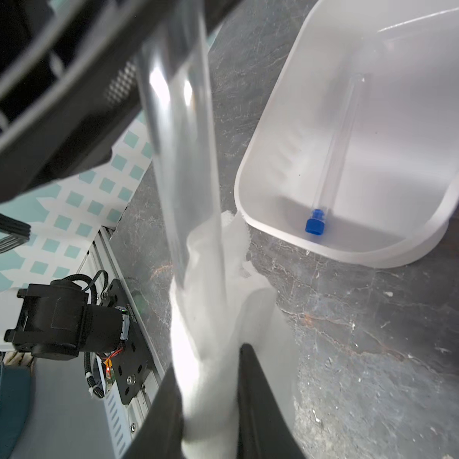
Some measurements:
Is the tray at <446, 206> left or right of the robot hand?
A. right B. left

A

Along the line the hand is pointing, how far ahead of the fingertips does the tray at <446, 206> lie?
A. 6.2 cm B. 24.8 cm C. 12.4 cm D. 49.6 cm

A

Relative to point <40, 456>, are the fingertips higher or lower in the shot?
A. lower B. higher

B

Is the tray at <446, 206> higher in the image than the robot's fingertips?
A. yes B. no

A

